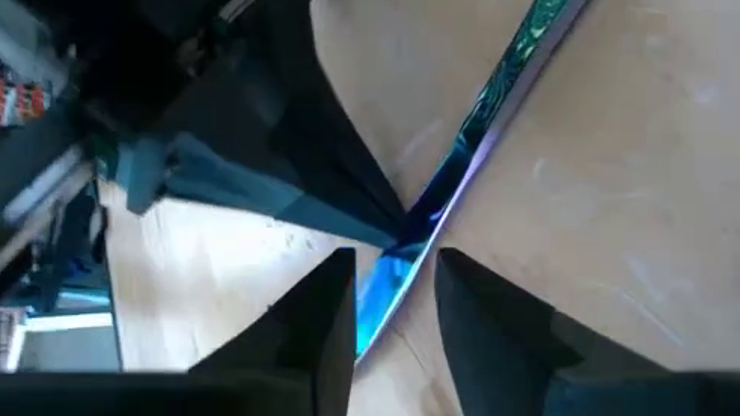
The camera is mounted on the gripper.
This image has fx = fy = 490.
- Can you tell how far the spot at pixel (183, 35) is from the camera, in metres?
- 0.117 metres
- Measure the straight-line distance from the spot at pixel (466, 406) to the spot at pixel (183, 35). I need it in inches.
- 4.1 inches
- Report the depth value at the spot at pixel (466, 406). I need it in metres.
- 0.089 metres
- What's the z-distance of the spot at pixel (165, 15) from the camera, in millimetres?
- 115 millimetres
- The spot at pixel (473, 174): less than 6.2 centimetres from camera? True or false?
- false
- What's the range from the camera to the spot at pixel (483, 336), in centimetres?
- 7.9 centimetres
